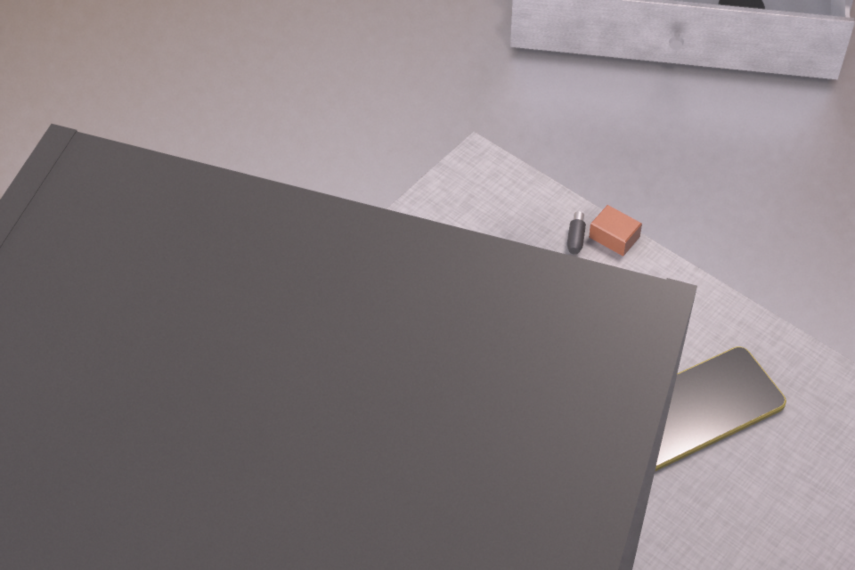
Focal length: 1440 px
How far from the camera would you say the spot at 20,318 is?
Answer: 0.63 meters.
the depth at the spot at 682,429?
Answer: 1.31 meters.
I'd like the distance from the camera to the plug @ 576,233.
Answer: 1.43 meters.
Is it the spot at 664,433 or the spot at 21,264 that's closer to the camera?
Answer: The spot at 21,264.
